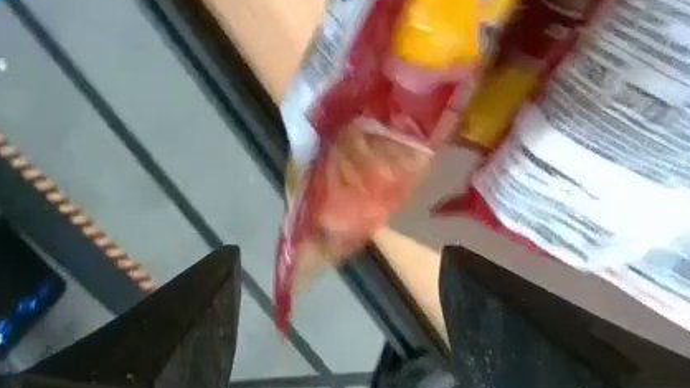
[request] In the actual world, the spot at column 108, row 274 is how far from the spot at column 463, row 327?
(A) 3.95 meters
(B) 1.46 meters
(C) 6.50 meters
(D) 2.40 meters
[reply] D
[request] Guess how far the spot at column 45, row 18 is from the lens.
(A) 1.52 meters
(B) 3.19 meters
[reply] A
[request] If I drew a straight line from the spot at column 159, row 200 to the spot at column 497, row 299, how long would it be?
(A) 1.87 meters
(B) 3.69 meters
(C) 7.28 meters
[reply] A
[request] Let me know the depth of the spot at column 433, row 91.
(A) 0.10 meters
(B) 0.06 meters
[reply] A
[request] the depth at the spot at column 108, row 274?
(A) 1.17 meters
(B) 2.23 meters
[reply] B
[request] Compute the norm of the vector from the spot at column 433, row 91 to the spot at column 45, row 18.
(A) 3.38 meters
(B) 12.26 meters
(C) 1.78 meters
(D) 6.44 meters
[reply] C
